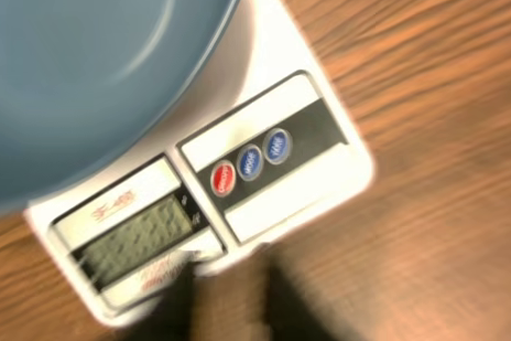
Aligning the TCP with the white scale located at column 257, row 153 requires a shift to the right.
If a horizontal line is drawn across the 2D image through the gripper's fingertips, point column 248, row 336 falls below it.
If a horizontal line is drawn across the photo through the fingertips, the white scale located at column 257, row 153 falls above it.
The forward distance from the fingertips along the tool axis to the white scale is 7 centimetres.
